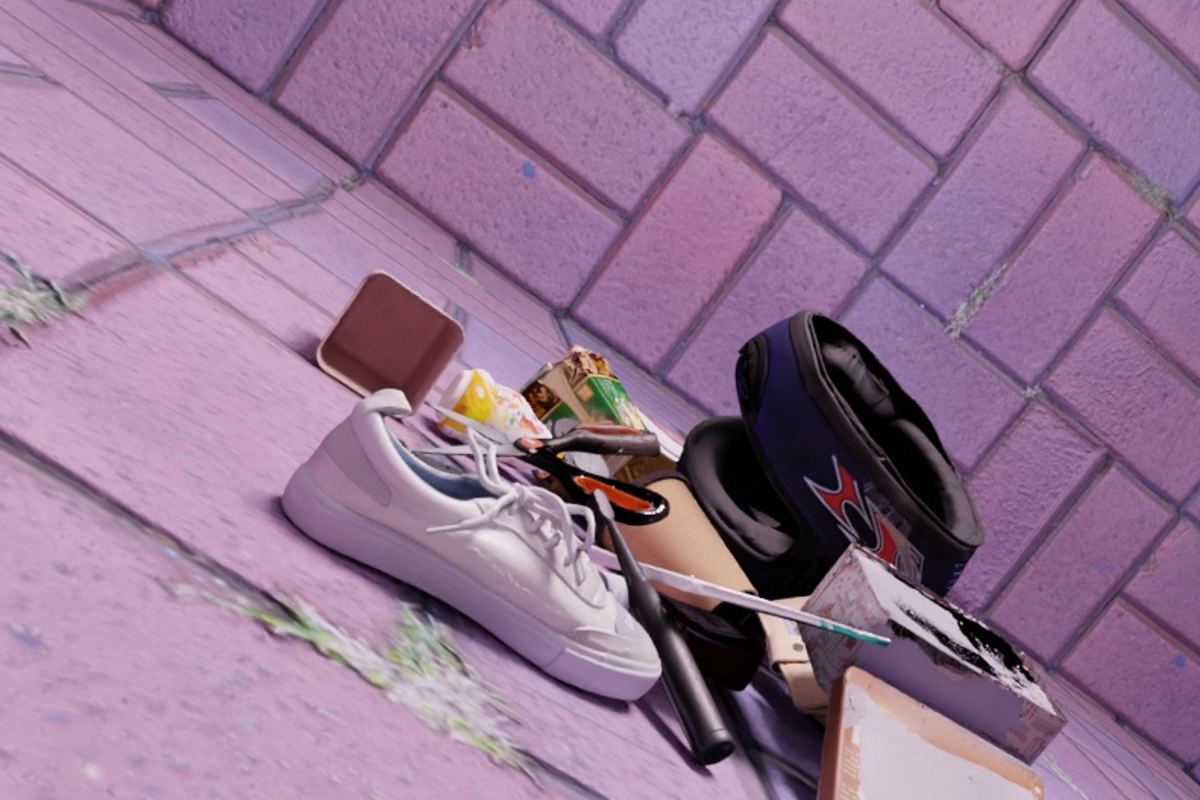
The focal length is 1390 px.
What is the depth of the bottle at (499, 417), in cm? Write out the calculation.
Edge pixels: (456, 375), (548, 436)
Physical size parallel to the image plane ≈ 9.2 cm
Apparent size = √((548 − 456)² + (436 − 375)²) = 110 px
Distance = focal length × physical size / apparent size = 1390 × 9.2 / 110 = 116.3 cm
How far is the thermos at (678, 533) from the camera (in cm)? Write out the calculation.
Edge pixels: (666, 471), (746, 590)
Physical size parallel to the image plane ≈ 11.7 cm
Apparent size = √((746 − 666)² + (590 − 471)²) = 143 px
Distance = focal length × physical size / apparent size = 1390 × 11.7 / 143 = 113.7 cm
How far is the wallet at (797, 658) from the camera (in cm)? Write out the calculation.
Edge pixels: (788, 597), (811, 716)
Physical size parallel to the image plane ≈ 9.6 cm
Apparent size = √((811 − 788)² + (716 − 597)²) = 121 px
Distance = focal length × physical size / apparent size = 1390 × 9.6 / 121 = 110.3 cm
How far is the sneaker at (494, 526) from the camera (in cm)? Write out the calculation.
Edge pixels: (311, 452), (661, 672)
Physical size parallel to the image plane ≈ 23.0 cm
Apparent size = √((661 − 311)² + (672 − 452)²) = 413 px
Distance = focal length × physical size / apparent size = 1390 × 23.0 / 413 = 77.4 cm
